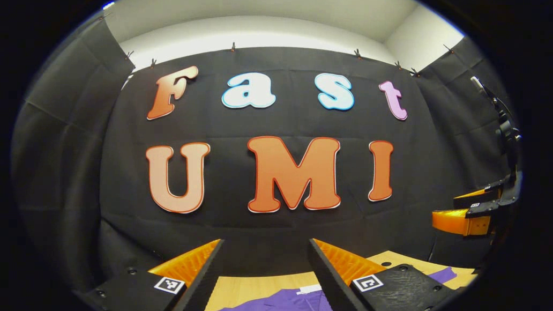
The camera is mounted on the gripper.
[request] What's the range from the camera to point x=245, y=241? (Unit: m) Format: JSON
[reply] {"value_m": 0.620}
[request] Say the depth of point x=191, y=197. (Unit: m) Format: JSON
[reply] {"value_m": 0.628}
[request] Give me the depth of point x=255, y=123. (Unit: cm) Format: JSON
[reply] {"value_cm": 70.9}
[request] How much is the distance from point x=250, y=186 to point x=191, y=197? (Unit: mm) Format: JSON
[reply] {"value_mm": 257}
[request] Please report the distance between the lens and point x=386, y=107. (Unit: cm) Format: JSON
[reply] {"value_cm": 80.7}
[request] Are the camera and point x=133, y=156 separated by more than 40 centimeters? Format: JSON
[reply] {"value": true}
